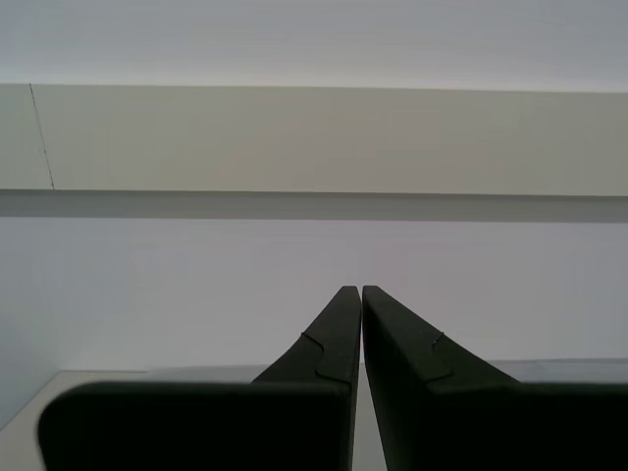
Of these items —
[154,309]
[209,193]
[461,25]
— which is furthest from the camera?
[154,309]

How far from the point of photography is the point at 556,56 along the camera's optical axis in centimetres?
45.5

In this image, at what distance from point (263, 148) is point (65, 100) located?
22.9 centimetres

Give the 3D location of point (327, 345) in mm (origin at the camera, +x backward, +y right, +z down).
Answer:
(-68, 1, 19)

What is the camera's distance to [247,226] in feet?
1.772

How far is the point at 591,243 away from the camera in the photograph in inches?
22.31

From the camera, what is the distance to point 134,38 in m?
0.432

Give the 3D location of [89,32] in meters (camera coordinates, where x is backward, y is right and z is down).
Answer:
(-0.429, -0.261, -0.232)

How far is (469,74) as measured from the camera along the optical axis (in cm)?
45.8

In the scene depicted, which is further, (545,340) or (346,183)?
(545,340)

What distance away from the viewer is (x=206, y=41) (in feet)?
1.432

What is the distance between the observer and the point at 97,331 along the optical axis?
590mm

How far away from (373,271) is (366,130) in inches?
8.24

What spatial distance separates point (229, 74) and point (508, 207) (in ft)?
1.348

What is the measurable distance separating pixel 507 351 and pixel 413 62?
47.3 centimetres

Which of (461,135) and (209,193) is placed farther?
(209,193)

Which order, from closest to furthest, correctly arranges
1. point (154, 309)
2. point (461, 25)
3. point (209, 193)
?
1. point (461, 25)
2. point (209, 193)
3. point (154, 309)

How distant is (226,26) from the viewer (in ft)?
1.420

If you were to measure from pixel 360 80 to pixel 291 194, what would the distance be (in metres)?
0.169

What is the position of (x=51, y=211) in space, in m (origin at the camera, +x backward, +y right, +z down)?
(-0.523, -0.371, -0.038)

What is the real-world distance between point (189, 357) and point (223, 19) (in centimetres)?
48.2

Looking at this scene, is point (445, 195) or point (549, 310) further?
point (549, 310)

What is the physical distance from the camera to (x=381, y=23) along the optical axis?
438 mm
